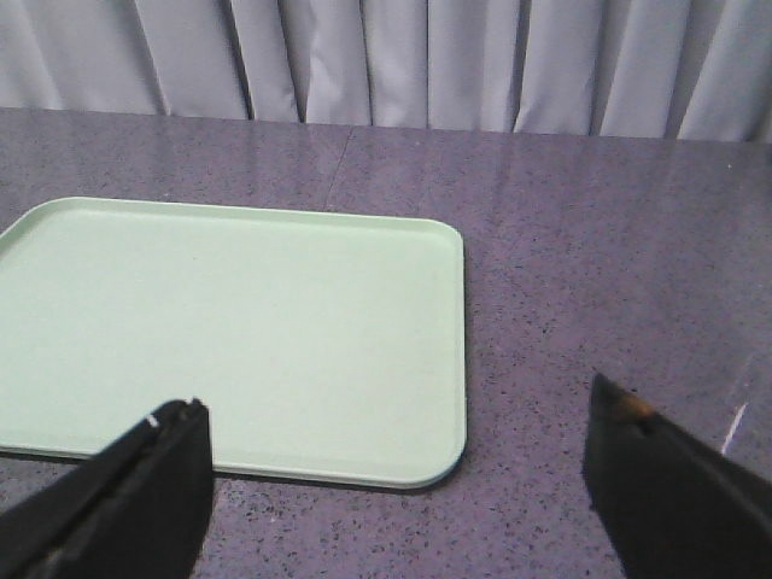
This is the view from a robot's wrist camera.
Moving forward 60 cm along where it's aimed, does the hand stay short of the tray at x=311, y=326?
no
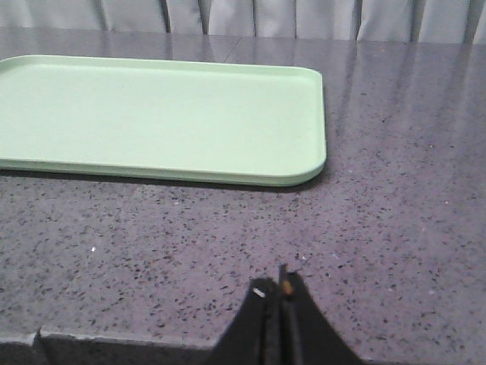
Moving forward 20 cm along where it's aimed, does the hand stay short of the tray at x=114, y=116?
yes
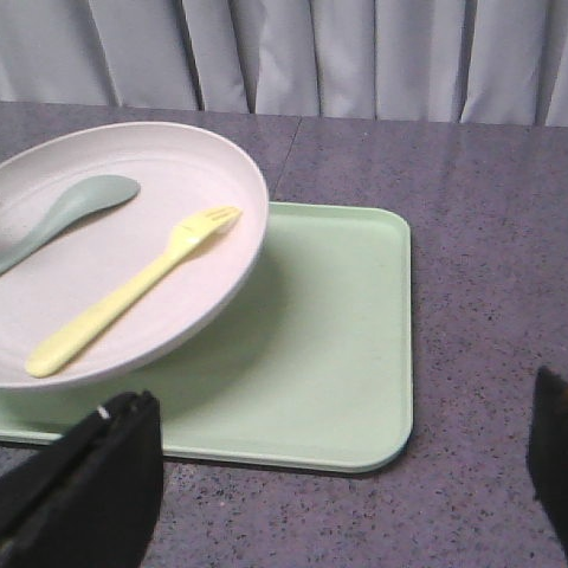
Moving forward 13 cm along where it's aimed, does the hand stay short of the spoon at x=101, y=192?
yes
